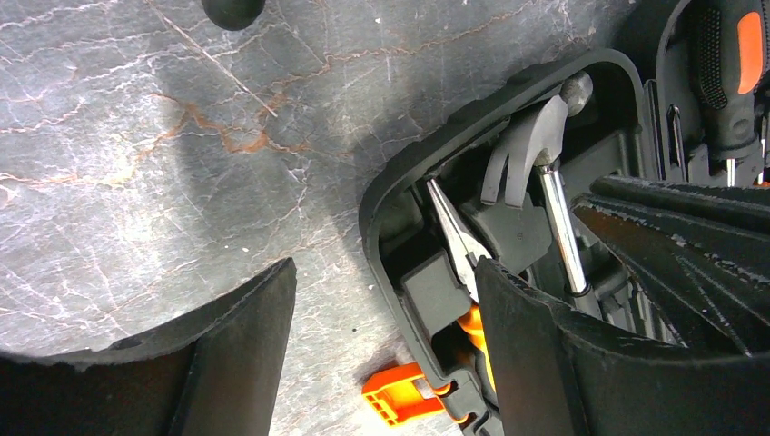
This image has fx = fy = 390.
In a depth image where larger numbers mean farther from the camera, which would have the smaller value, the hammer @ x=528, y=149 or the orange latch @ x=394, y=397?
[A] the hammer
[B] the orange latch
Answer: A
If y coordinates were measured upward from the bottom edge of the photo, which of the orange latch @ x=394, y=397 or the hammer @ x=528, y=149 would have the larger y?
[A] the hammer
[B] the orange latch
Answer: A
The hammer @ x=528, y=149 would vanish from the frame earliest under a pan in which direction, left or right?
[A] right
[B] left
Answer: B
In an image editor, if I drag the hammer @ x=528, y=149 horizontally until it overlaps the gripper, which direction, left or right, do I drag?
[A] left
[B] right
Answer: A
